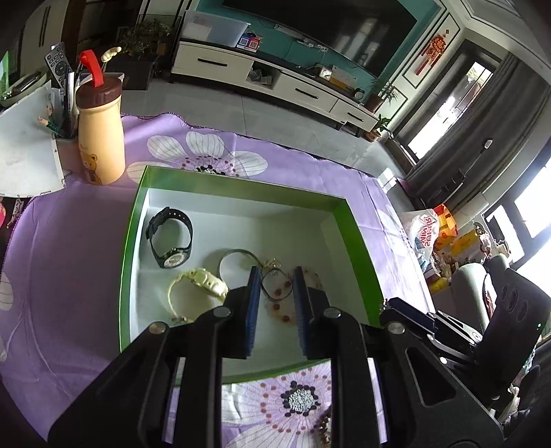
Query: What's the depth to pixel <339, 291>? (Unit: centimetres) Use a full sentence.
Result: The distance between the lens and pixel <339, 291> is 29.2 centimetres.
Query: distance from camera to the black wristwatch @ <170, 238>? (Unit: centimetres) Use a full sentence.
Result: The black wristwatch @ <170, 238> lies at roughly 23.4 centimetres from the camera.
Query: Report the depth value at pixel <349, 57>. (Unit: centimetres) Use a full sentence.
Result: From the viewpoint of this photo, pixel <349, 57> is 152.5 centimetres away.
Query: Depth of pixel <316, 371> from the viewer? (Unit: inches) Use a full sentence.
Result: Relative to the camera, pixel <316, 371> sits at a depth of 8.2 inches.
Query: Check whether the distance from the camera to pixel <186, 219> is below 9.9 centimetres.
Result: no
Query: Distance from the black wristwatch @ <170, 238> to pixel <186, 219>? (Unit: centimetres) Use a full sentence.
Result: Between pixel <186, 219> and the black wristwatch @ <170, 238>, the distance is 3.1 centimetres.
